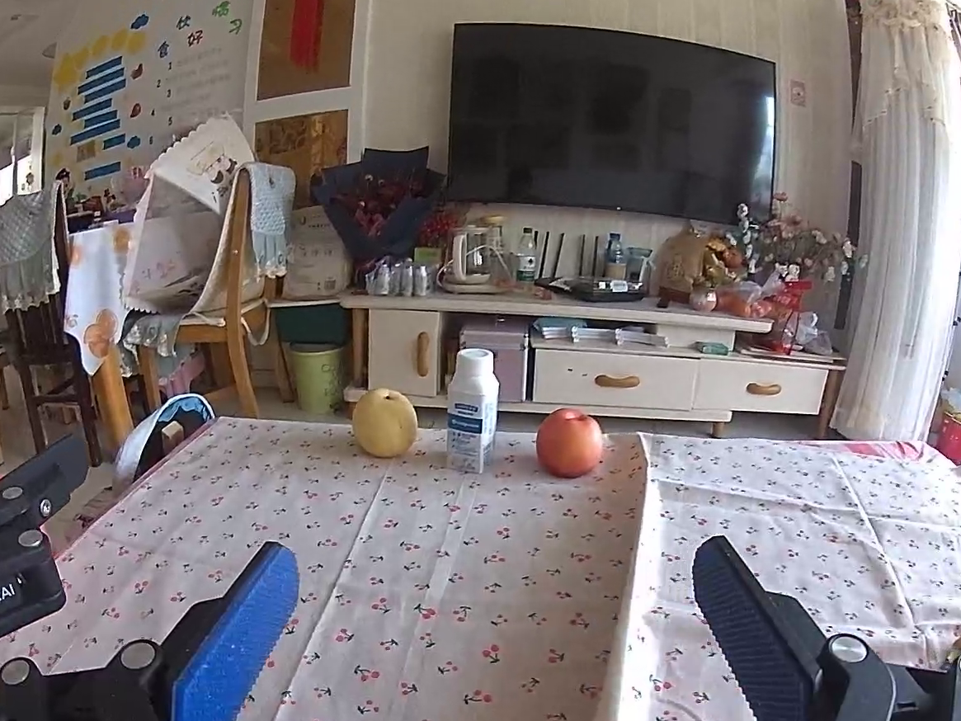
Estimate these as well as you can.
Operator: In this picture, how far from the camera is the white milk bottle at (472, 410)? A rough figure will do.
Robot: About 55 centimeters from the camera.
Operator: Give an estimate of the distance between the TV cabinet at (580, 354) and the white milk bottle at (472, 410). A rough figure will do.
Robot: It's about 111 centimeters.
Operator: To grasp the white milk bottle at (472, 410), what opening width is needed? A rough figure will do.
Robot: Looks like 5 centimeters.
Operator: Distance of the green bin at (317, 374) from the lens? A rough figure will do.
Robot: That's 174 centimeters.
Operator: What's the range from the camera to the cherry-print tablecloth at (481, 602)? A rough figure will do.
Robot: The camera is 38 centimeters from the cherry-print tablecloth at (481, 602).
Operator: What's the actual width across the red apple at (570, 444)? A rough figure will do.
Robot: roughly 8 centimeters
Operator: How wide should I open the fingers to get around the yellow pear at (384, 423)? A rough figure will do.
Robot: Just about 8 centimeters.
